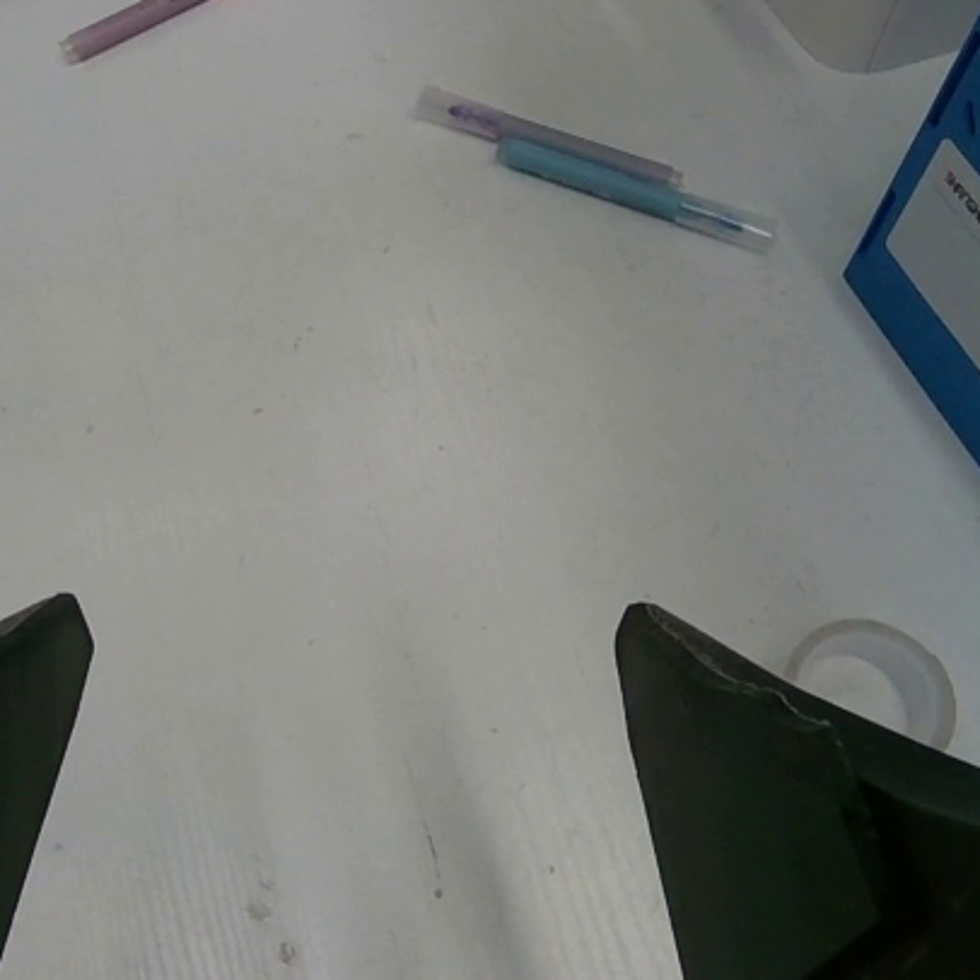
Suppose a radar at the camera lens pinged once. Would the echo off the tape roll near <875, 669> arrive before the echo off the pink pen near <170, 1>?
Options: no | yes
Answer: yes
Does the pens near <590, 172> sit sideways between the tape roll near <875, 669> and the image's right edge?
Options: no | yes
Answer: no
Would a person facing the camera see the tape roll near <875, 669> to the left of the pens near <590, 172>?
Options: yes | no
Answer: yes
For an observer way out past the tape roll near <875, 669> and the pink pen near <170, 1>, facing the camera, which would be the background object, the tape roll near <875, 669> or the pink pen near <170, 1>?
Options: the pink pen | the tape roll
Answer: the tape roll
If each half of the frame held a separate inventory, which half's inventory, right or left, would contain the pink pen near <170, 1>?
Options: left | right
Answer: left
